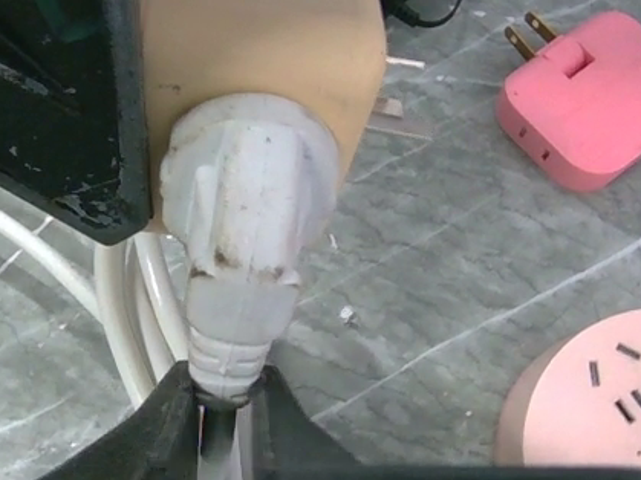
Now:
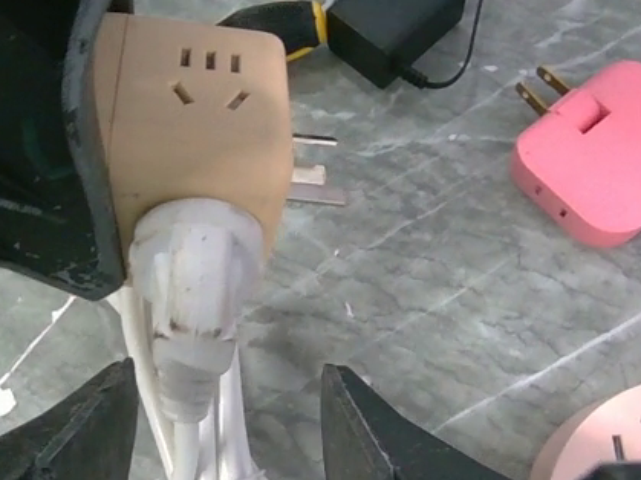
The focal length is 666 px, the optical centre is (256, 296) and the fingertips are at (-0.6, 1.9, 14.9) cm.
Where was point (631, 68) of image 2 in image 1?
[616, 18]
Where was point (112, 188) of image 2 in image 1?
[146, 75]
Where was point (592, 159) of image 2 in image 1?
[576, 103]
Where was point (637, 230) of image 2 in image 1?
[616, 173]
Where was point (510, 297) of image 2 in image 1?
[491, 235]
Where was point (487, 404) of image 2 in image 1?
[466, 336]
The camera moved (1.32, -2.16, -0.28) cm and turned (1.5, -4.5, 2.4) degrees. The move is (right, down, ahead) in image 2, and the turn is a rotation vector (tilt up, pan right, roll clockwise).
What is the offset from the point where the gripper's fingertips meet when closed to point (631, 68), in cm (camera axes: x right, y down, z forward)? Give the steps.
Same point in image 1: (616, 18)
Lens distortion: small
With the camera's turn undone = (616, 18) rotated by (-1.5, 4.5, -2.4) degrees = (670, 10)
Disparity in y = 10 - 68 = -58 px
Pixels from centre = 10 - 296 = -286 px
Depth = (focal length * move down - pixels from centre * move ahead) / disparity = (666 * (-2.16) - (-286) * (-0.28)) / (-58) = (-1438.56 - 80.08) / (-58) = -1518.64 / (-58) = 26.2 cm
Right of the camera ≈ 14.9 cm
Down from the camera ≈ -9.1 cm
From the fingertips = (right, down, depth) - fingertips = (14.9, -9.1, 26.2) - (-0.6, 1.9, 14.9) = (15.5, -11.0, 11.3) cm
Is that point where the fingertips would close? no
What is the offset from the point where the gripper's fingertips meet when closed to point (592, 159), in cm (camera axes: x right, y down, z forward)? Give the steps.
Same point in image 1: (576, 103)
Lens distortion: small
With the camera's turn undone = (576, 103) rotated by (-1.5, 4.5, -2.4) degrees = (632, 99)
Disparity in y = 99 - 159 = -60 px
Pixels from centre = 99 - 296 = -197 px
Depth = (focal length * move down - pixels from centre * move ahead) / disparity = (666 * (-2.16) - (-197) * (-0.28)) / (-60) = (-1438.56 - 55.16) / (-60) = -1493.72 / (-60) = 24.9 cm
Right of the camera = (x - centre x) * depth / focal length = (592 - 256) * 24.9 / 666 = 12.6 cm
Down from the camera = (y - centre y) * depth / focal length = (159 - 296) * 24.9 / 666 = -5.1 cm
From the fingertips = (right, down, depth) - fingertips = (12.6, -5.1, 24.9) - (-0.6, 1.9, 14.9) = (13.2, -7.0, 10.0) cm
Is that point where the fingertips would close? no
